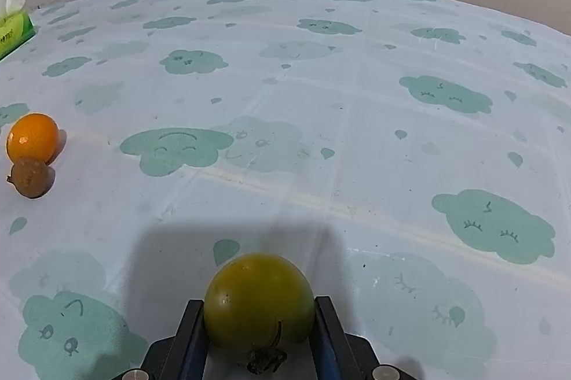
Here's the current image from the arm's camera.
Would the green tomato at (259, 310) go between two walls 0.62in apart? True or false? False
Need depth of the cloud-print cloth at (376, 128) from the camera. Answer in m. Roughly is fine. I'd estimate 0.20m.
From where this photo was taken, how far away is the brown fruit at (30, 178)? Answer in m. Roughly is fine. It's roughly 0.17m from the lens.
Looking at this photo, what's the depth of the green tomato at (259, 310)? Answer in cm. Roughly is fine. Depth: 10cm.
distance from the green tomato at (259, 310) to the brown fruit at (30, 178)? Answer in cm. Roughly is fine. Somewhere around 16cm.
